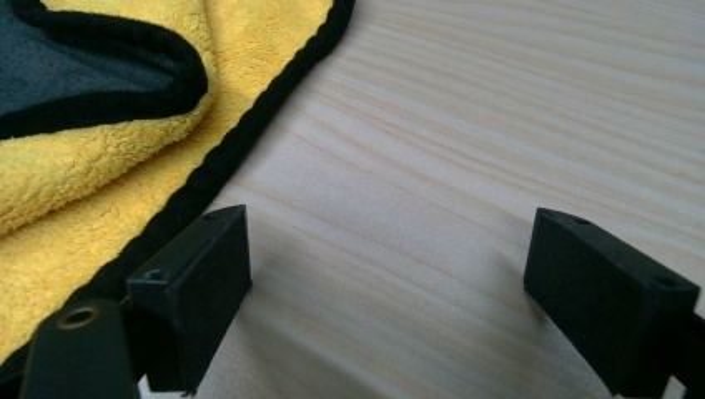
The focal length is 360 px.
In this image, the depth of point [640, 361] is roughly 6.1 centimeters.
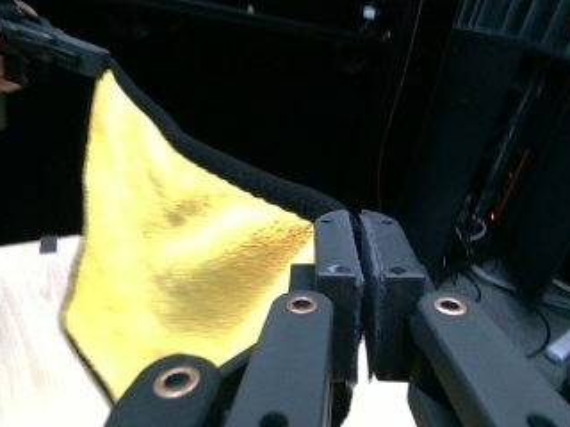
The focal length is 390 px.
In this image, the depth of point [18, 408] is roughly 39.0 centimeters.
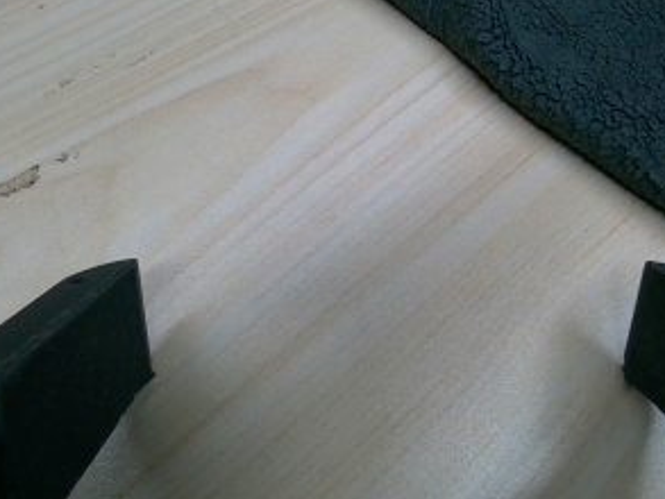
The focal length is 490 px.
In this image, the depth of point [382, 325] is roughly 10.2 centimeters.
